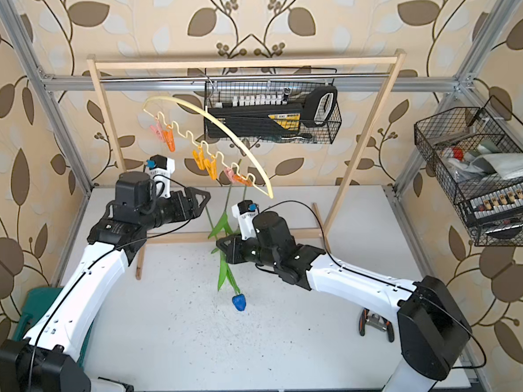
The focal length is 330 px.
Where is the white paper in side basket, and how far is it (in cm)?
(507, 166), 65.2 cm
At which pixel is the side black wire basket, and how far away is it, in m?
(505, 188), 0.699 m
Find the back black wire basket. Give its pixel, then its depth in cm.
(269, 105), 85.3 cm
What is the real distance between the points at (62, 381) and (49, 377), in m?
0.015
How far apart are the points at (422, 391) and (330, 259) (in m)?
0.264
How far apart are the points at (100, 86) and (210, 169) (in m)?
0.310
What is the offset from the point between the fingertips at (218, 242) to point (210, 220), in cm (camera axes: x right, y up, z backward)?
-2.1, 5.8, -1.5
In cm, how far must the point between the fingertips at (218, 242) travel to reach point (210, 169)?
18.9
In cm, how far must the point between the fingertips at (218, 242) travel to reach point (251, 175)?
20.1
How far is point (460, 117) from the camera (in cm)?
94.2
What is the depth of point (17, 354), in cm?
40.8
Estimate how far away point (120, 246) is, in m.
0.532
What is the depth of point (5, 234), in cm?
82.3
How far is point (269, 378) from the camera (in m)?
0.819
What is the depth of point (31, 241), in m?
0.931
